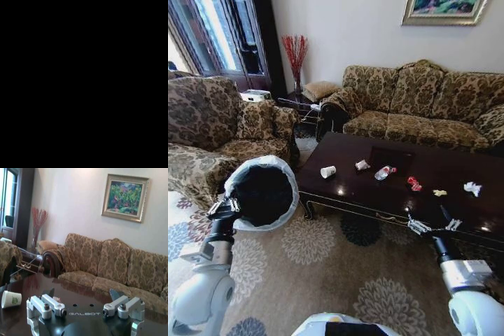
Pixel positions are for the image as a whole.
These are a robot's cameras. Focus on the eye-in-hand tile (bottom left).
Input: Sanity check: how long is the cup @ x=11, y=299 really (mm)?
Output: 111
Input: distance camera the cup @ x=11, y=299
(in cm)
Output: 65.6
